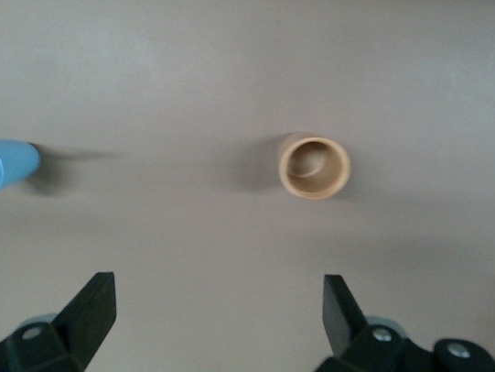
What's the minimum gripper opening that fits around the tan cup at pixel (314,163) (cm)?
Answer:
8.7 centimeters
